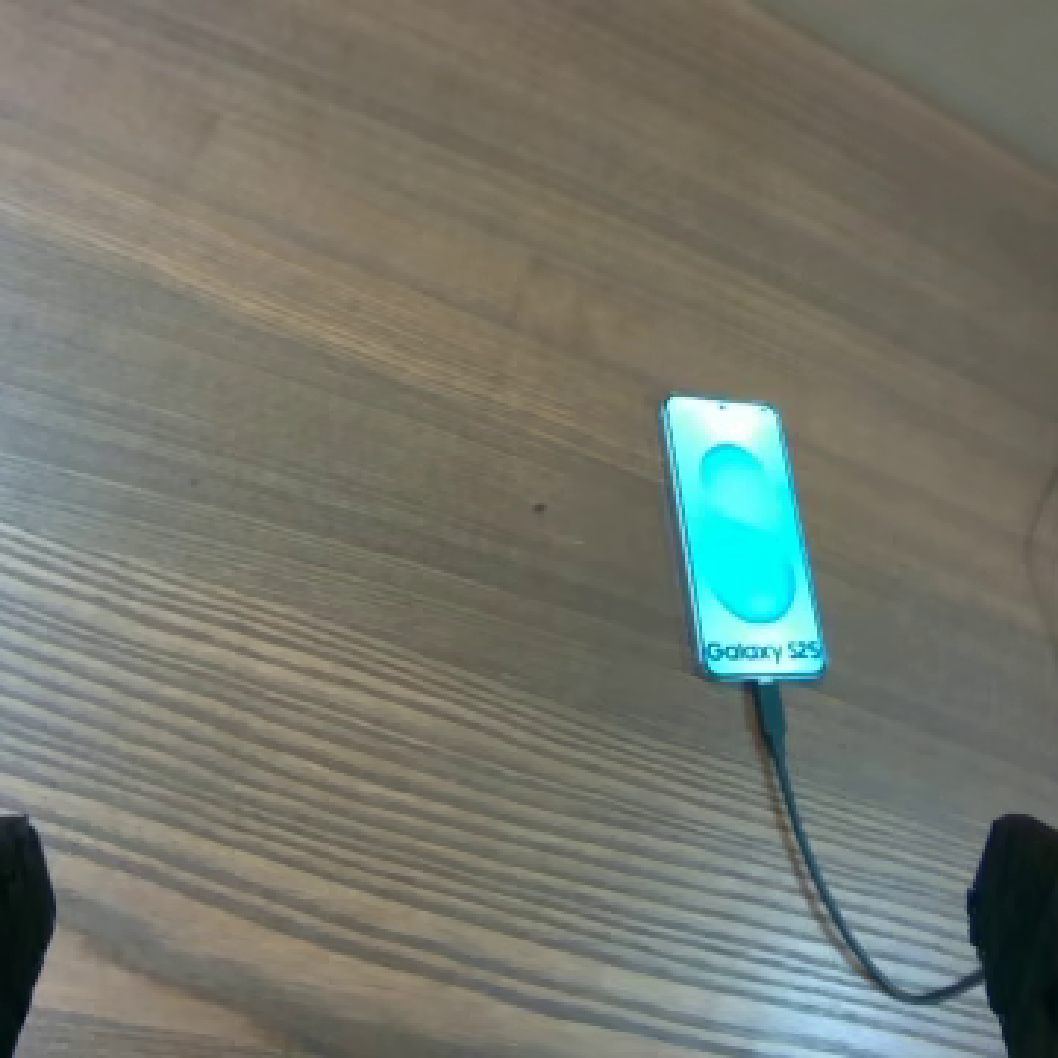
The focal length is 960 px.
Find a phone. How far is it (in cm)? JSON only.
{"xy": [730, 468], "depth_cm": 48.1}
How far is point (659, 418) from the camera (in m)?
0.481
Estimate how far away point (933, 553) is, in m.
0.524
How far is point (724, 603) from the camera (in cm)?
45.3
